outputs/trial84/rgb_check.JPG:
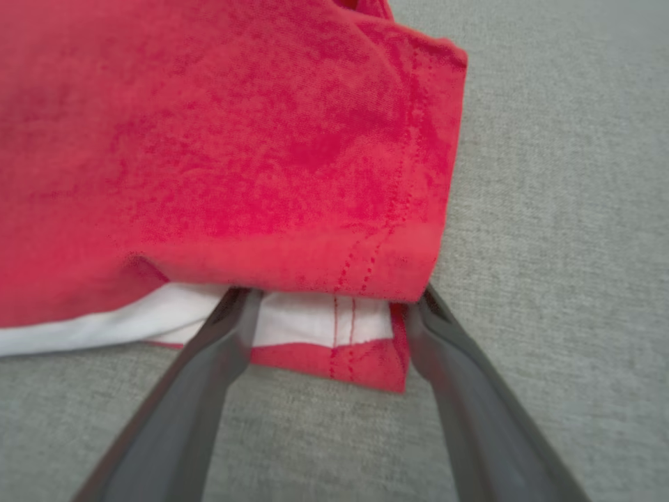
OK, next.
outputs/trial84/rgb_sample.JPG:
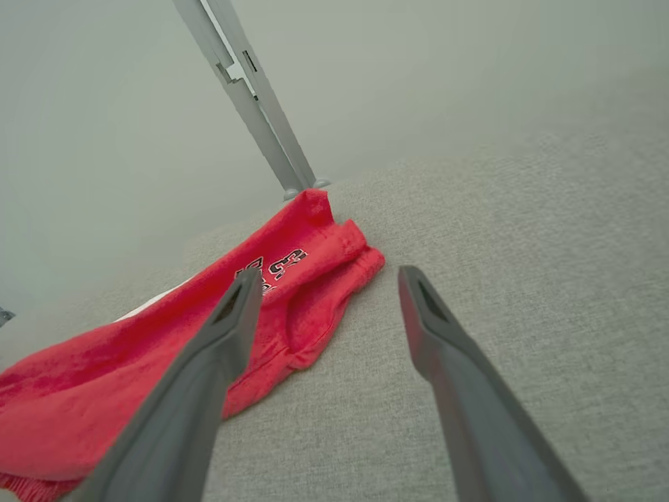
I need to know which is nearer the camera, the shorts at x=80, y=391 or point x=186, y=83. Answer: shorts at x=80, y=391
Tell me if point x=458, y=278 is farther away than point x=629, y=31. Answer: no
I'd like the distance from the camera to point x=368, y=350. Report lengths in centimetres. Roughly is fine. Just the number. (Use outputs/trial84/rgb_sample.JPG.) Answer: 21
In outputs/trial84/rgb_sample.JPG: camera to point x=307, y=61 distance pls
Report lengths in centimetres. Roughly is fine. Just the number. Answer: 57
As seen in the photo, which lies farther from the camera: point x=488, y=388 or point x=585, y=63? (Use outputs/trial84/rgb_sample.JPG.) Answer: point x=585, y=63
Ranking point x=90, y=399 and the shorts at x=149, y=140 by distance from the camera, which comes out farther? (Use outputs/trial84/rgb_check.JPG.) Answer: shorts at x=149, y=140
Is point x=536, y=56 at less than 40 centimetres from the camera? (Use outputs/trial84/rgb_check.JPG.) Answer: yes
